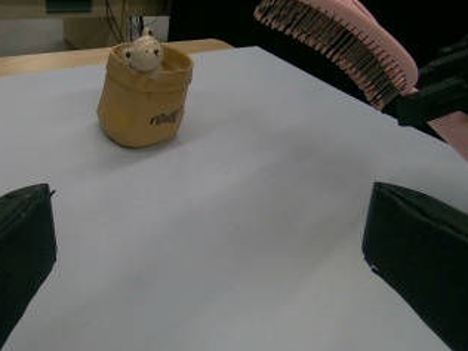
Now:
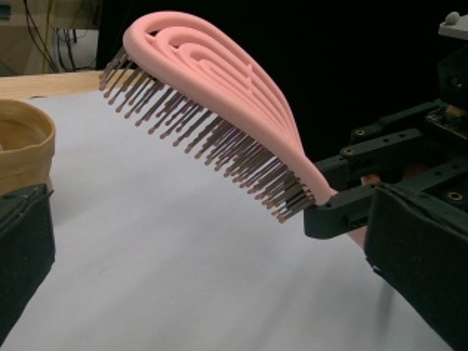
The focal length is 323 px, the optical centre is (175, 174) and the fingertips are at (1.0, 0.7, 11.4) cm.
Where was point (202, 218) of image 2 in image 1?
[303, 140]
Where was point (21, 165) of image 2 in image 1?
[174, 84]
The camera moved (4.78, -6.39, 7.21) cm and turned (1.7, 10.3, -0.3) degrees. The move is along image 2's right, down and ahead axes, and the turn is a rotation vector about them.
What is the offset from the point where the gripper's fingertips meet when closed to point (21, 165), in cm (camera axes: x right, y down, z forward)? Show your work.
In image 1: (174, 84)
Lens distortion: small
With the camera's turn undone = (174, 84) rotated by (-1.7, -10.3, 0.3) degrees = (116, 93)
Shift in x = 116 − 21 = 95 px
Pixels from centre = 116 − 175 = -59 px
Depth = (focal length × move right − pixels from centre × move ahead) ÷ shift = (323 × 4.78 − (-59) × 7.21) ÷ 95 = (1543.94 − (-425.39)) ÷ 95 = 1969.33 ÷ 95 = 20.7 cm
Right of the camera = (x − centre x) × depth ÷ focal length = (21 − 175) × 20.7 ÷ 323 = -9.9 cm
Down from the camera = (y − centre y) × depth ÷ focal length = (165 − 174) × 20.7 ÷ 323 = -0.6 cm
From the fingertips = (right, down, depth) − fingertips = (-9.9, -0.6, 20.7) − (1.0, 0.7, 11.4) = (-10.9, -1.3, 9.3) cm
Would closing now pinch that exact spot? no
